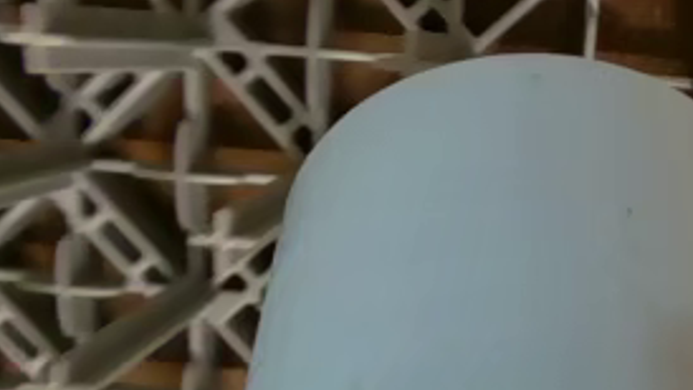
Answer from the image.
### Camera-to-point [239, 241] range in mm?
175 mm

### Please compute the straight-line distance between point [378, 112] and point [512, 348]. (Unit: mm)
40 mm

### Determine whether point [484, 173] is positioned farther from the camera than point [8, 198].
no

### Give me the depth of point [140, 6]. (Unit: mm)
258 mm

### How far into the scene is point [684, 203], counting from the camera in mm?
87 mm

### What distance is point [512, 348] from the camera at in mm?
75 mm

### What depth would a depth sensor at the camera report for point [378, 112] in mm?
104 mm

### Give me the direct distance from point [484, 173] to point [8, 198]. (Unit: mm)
186 mm

